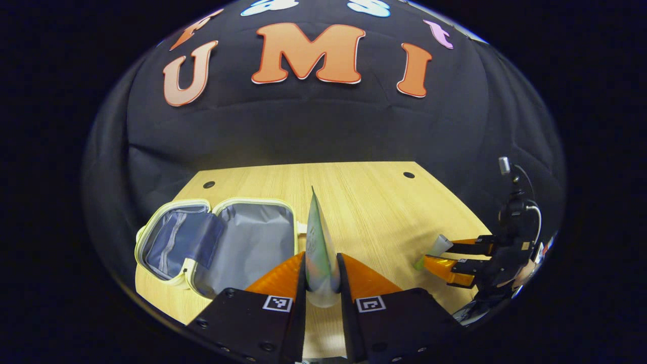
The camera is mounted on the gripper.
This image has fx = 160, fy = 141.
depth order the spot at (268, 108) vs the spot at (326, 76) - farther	the spot at (268, 108)
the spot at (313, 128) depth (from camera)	58.7 cm
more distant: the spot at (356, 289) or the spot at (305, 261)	the spot at (305, 261)
